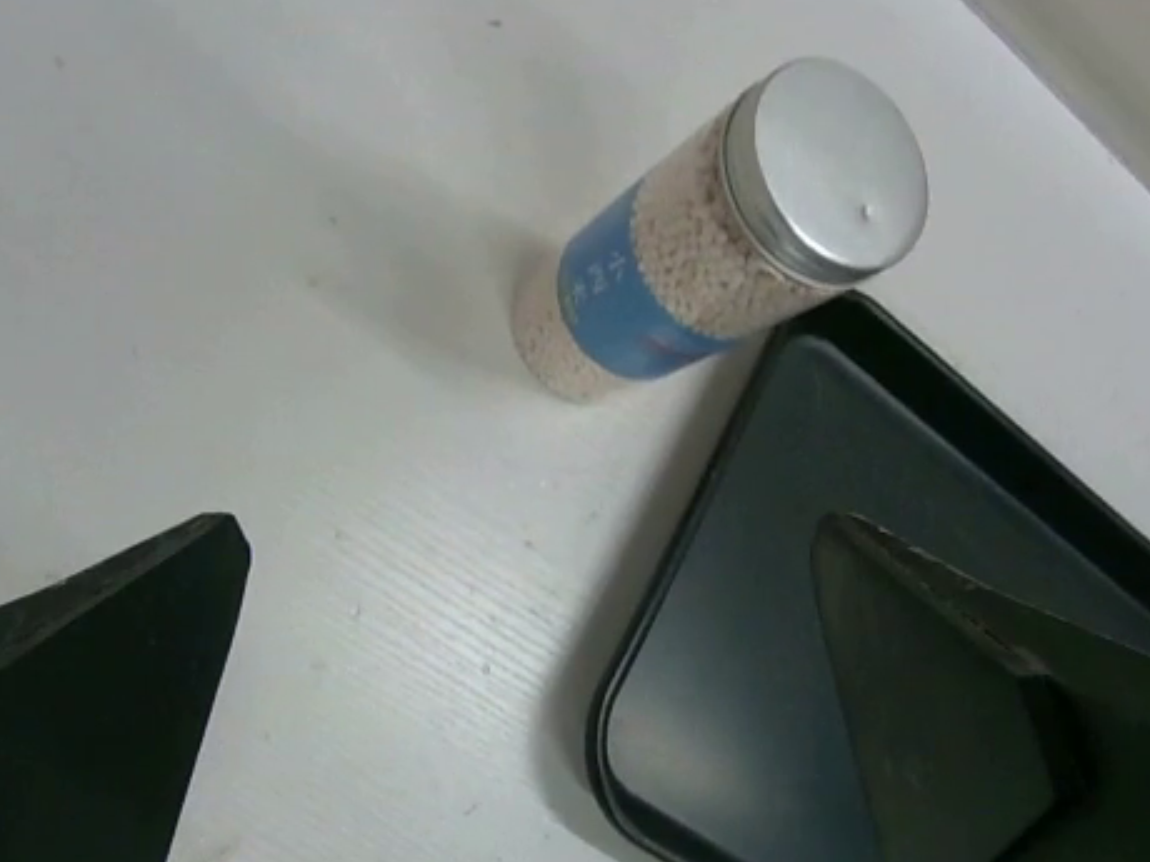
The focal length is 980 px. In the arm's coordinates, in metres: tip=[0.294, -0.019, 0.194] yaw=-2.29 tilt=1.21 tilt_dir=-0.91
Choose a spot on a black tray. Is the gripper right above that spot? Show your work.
Black tray: at (716, 733)
Spot straight below the gripper: (283, 624)
Gap right in the picture ≈ 0.161 m
Gap up in the picture ≈ -0.035 m
Picture right, in the arm's axes = (cos(yaw), sin(yaw)) = (cos(-2.29), sin(-2.29)) = (-0.659, -0.752)
Picture up, in the arm's axes = (-sin(yaw), cos(yaw)) = (0.752, -0.659)
Move = gap right × picture right + gap up × picture up = 0.161 × (-0.659, -0.752) + (-0.035) × (0.752, -0.659) = (-0.132, -0.098) m
New position = tip + move = (0.294, -0.019) + (-0.132, -0.098) = (0.162, -0.117) m
Distance to move = √((-0.132)² + (-0.098)²) = 0.164 m
Lined up (within 0.02 m)? 0.164 ≥ 0.02, so no
